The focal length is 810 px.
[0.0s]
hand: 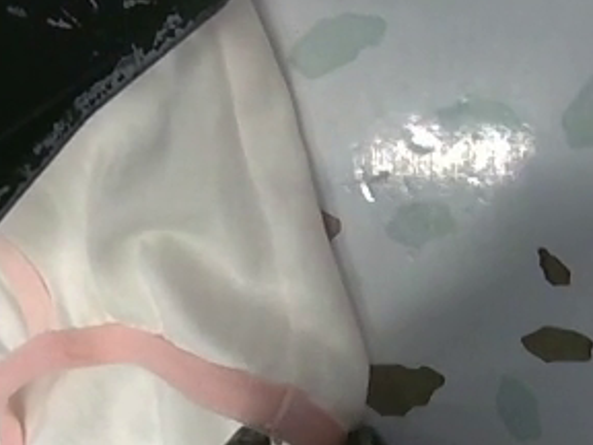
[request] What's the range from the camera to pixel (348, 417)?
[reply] 14.4 cm
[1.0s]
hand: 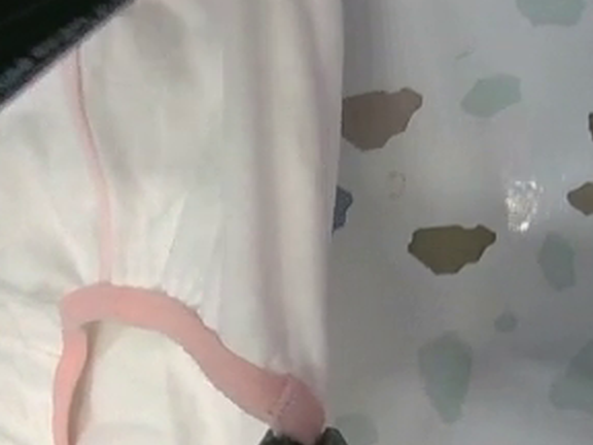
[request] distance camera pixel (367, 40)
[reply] 16.7 cm
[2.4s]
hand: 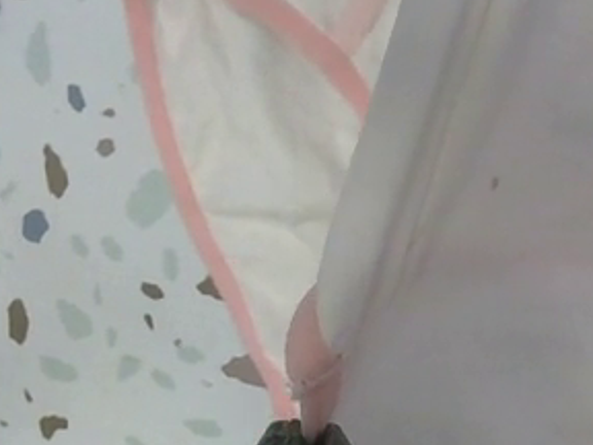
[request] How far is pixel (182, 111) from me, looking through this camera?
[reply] 27.8 cm
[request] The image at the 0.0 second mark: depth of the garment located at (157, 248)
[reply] 14.6 cm
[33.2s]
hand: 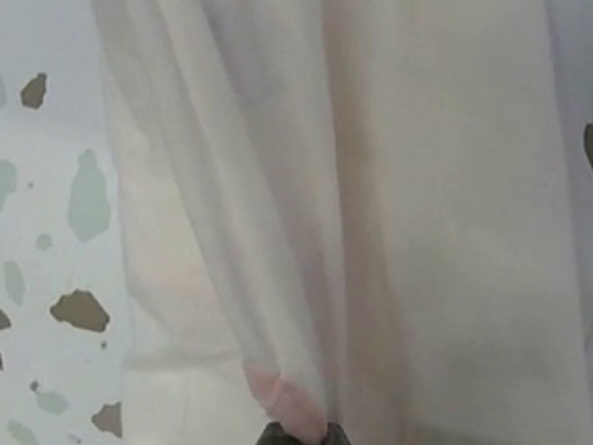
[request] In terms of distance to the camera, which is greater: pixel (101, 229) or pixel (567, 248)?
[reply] pixel (101, 229)
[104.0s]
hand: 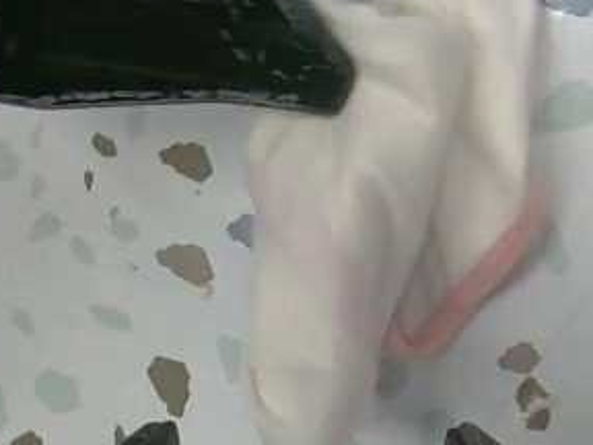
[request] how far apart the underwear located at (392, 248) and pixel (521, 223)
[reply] 3.5 cm
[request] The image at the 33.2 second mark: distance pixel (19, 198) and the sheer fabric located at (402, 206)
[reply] 10.4 cm
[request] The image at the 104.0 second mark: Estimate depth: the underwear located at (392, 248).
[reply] 19.4 cm
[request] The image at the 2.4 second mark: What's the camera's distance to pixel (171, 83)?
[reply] 27.7 cm
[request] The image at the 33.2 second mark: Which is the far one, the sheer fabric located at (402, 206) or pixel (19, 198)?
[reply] pixel (19, 198)
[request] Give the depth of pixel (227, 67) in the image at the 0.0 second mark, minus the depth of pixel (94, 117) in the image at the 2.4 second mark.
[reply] -16.5 cm
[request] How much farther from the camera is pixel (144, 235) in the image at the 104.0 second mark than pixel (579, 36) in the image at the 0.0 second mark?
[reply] 15.5 cm
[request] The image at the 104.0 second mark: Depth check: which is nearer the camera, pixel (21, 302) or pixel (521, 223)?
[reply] pixel (521, 223)
